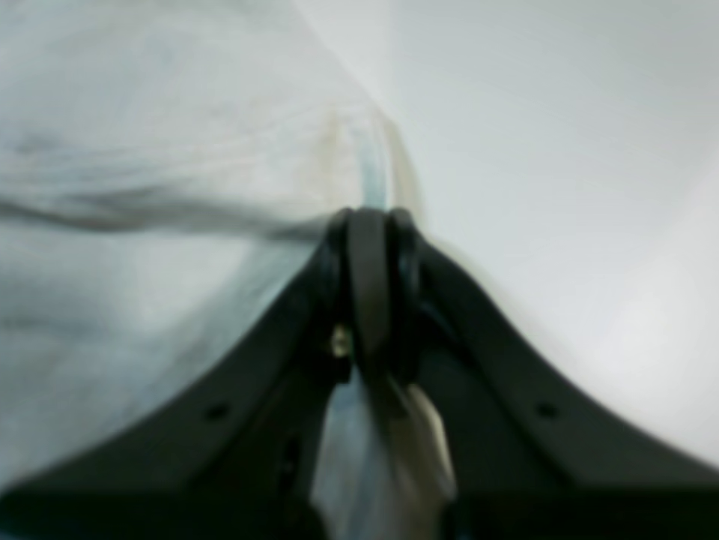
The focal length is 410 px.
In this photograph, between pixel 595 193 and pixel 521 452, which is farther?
pixel 595 193

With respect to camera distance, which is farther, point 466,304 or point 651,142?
point 651,142

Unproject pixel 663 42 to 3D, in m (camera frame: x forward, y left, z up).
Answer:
(0.118, -0.093, 0.069)

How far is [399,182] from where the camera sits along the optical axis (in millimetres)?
116

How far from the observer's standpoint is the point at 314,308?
0.08m

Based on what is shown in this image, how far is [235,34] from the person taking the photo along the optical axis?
0.400ft

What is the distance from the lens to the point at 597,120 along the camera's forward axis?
11.6 cm

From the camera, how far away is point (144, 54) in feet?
0.40

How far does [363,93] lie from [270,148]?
3.1 centimetres

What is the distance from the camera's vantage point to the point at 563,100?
11.8cm

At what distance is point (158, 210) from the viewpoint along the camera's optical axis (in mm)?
119

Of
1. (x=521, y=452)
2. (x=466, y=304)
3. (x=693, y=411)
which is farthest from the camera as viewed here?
(x=693, y=411)

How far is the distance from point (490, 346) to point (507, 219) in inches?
2.20

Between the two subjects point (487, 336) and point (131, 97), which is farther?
point (131, 97)

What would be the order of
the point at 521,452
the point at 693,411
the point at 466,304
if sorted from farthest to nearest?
the point at 693,411
the point at 466,304
the point at 521,452

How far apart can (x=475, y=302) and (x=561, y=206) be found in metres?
0.05

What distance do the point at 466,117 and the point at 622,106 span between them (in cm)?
4.7

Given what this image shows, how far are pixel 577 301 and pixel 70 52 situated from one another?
16.2cm

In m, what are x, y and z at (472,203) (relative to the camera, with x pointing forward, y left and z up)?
(0.115, -0.032, 0.019)

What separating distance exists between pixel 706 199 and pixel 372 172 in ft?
0.32

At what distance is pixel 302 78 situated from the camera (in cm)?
11.9

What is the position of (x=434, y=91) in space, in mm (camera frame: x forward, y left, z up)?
(121, -22, 53)

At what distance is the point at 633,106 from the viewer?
0.381ft
